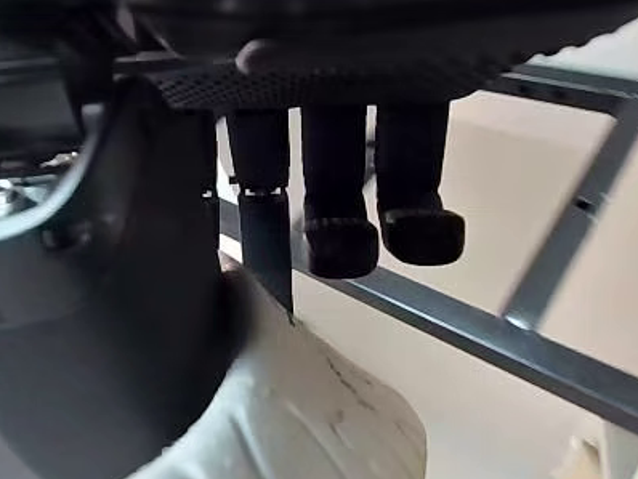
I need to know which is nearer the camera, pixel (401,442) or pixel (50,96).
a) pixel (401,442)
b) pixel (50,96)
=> b
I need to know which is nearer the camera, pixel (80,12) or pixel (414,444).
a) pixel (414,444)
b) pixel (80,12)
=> b
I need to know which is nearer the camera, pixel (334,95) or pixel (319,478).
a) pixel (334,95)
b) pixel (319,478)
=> b
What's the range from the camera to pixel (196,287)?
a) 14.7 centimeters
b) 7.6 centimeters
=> b
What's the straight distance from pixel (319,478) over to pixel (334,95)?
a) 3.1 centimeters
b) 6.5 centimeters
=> b
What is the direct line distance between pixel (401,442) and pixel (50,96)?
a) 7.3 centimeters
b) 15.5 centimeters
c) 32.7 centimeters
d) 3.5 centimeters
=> a
